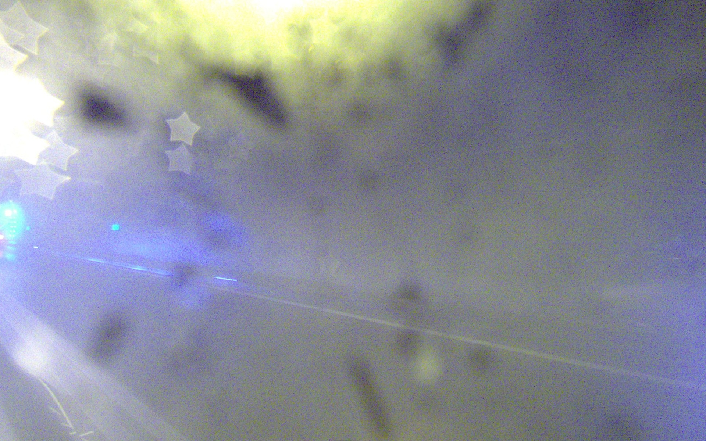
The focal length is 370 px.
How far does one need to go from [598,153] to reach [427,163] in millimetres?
2697

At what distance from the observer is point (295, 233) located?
372 inches

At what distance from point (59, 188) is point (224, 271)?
859 inches

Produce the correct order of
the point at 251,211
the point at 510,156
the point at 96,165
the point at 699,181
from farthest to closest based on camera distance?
the point at 96,165 → the point at 251,211 → the point at 510,156 → the point at 699,181

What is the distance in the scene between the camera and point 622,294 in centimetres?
493

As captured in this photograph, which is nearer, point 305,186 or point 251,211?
point 305,186

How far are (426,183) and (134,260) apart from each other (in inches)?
510

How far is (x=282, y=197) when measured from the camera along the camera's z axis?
988cm

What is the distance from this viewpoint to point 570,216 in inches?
214

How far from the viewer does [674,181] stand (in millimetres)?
4688

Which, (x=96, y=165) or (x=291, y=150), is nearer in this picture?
(x=291, y=150)

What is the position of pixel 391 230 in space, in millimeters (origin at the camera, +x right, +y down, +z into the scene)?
(902, 218, 7494)

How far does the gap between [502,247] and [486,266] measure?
0.39m

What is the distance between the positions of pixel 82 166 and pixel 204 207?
37.9 ft

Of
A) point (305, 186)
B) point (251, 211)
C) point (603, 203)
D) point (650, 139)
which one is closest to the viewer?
point (650, 139)

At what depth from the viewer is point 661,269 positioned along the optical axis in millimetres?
4696

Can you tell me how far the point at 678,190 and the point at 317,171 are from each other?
6563mm

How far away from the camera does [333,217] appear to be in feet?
28.4

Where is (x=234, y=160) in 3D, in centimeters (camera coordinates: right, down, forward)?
(-343, -173, 1118)

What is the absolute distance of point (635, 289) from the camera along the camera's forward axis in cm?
485

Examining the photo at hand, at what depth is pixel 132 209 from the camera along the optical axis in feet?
57.3

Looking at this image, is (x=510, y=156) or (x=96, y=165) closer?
(x=510, y=156)

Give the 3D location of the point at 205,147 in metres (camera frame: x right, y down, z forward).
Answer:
(-4.65, -2.27, 12.01)
